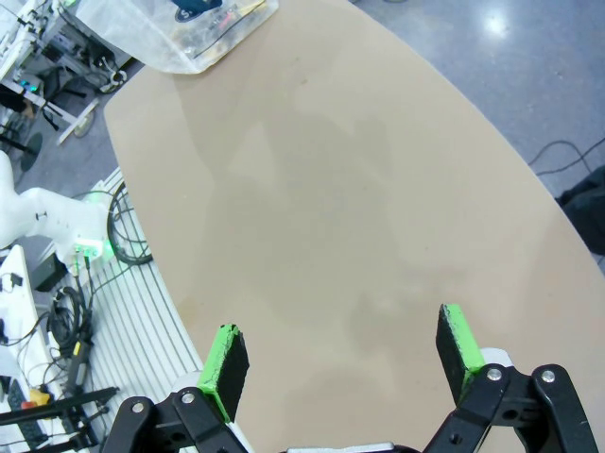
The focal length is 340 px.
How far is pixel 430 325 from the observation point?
1.284 ft

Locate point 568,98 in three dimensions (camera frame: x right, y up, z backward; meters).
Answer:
(0.857, 0.433, -0.775)

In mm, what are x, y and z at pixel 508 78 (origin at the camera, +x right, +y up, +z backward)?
(665, 494, -859)

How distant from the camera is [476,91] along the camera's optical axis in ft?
2.922

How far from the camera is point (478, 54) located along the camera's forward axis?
2.964 ft

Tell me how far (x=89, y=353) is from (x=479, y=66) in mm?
1351

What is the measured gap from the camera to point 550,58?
2.657 feet

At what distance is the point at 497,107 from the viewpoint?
860 mm

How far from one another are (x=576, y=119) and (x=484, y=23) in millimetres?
462

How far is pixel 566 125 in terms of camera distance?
2.526 ft

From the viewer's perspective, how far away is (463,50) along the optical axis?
0.923 meters

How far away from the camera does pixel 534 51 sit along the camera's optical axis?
2.732ft
